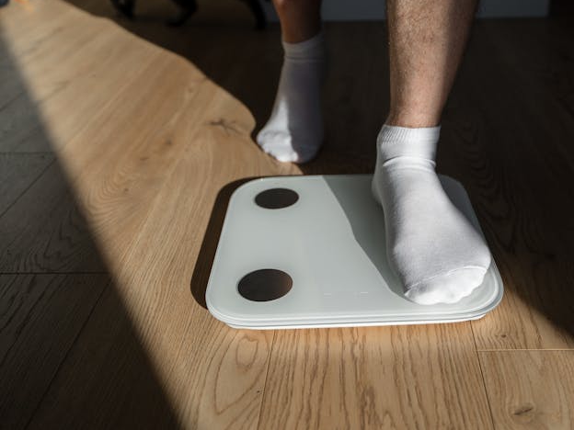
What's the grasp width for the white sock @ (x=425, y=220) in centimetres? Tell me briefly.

Around 7.8 cm, I'd say.

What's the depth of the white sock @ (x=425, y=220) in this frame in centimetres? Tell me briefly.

83.8 cm from the camera.

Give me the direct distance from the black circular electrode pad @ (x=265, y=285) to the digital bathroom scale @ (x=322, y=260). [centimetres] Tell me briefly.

I'd say 7.1 cm.

